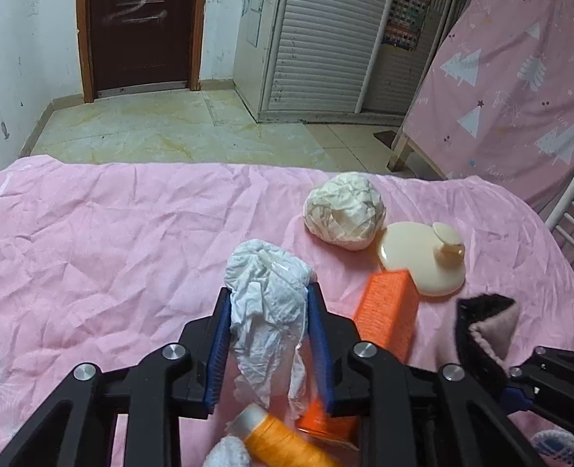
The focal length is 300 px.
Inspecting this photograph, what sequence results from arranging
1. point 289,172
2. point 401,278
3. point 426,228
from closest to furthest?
point 401,278 < point 426,228 < point 289,172

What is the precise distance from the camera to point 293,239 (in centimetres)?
18.5

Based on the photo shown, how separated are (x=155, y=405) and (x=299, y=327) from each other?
0.066 metres

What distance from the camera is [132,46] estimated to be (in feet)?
5.246

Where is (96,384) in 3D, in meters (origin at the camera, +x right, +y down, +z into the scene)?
(-0.050, 0.041, 0.060)

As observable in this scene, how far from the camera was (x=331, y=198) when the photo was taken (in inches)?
7.04

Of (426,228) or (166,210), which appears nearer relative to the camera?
(166,210)

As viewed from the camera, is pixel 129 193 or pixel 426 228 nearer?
pixel 129 193

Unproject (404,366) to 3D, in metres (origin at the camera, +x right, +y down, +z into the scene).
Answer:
(0.036, 0.040, 0.078)

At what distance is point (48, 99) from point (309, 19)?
6.245 feet

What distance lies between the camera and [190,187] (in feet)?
0.637

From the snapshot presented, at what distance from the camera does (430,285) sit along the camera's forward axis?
6.88 inches

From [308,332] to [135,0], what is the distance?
2262mm

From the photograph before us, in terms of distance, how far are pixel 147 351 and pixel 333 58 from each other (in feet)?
6.322

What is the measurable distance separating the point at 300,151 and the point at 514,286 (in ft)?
5.145

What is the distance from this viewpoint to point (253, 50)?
1.617 metres

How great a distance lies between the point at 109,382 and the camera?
6.8 centimetres

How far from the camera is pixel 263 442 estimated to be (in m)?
0.093

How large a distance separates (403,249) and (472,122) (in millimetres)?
1379

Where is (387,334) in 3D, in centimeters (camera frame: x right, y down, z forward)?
(4.3, 4.3, 11.6)

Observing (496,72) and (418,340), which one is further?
(496,72)

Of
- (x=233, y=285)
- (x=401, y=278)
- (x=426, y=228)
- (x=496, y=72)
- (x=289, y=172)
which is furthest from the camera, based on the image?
(x=496, y=72)

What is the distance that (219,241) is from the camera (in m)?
0.172
